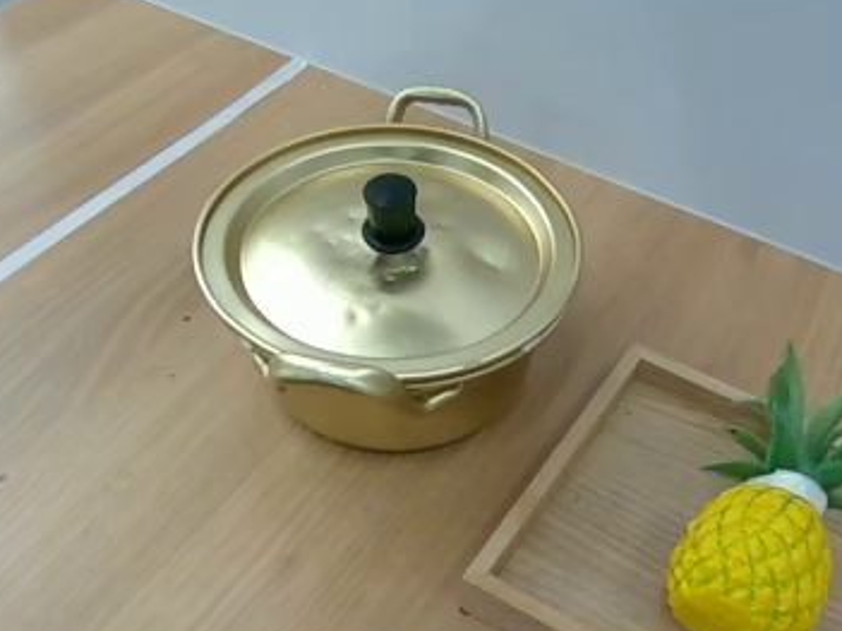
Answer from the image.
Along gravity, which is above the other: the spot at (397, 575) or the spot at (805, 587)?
The spot at (805, 587)
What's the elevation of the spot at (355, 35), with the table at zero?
3.3cm
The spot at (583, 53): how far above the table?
7.4cm
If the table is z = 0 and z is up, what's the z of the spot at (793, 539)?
6.6cm
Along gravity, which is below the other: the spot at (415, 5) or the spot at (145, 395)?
The spot at (145, 395)
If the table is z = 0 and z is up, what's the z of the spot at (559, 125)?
2.3cm
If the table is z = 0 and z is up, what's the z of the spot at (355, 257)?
7.8cm
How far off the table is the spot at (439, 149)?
7.7cm
